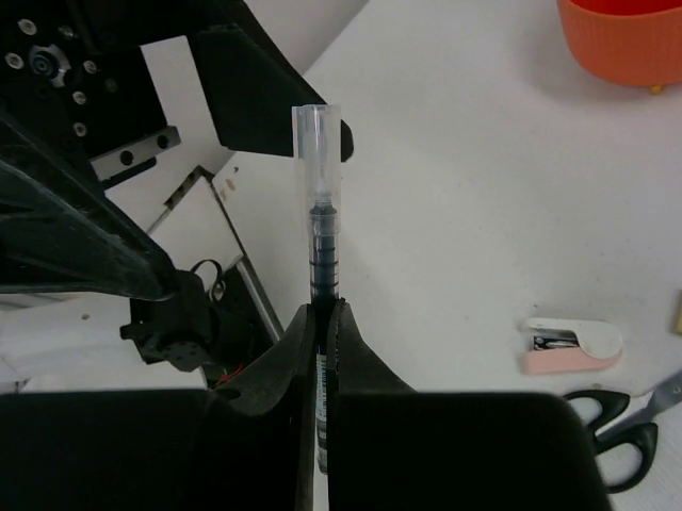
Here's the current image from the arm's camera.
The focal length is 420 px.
**Find the depth of the spot at <272, 166>. Measure in inches.**
22.8

**Find the depth of the spot at <535, 199>. Measure in inches.**
14.2

**Find the depth of the spot at <619, 87>. Measure in inches.**
13.8

**Find the depth of the spot at <59, 36>. Measure in inches.**
6.1

**Find the depth of the spot at <530, 59>. Measure in inches.**
16.0

**Find the depth of the spot at <68, 254>. Measure in inches.**
4.5

**How far away from the viewer does the spot at <662, 40> sit, in inches?**
10.9

